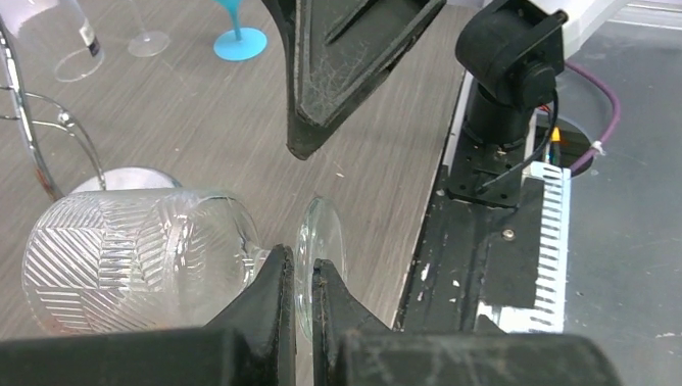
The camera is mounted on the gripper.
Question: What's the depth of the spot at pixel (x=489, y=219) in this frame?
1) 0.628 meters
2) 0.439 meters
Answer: 2

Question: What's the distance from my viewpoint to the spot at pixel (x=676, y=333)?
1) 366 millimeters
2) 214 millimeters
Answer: 1

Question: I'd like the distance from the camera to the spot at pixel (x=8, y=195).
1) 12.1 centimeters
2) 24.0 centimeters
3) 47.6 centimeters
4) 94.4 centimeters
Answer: 3

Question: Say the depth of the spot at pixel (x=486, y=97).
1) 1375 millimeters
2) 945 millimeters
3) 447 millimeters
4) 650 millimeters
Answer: 3

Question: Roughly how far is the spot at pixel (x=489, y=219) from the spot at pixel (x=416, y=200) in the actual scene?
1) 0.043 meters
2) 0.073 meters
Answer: 2

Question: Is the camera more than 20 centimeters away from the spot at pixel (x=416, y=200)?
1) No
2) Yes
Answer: 2

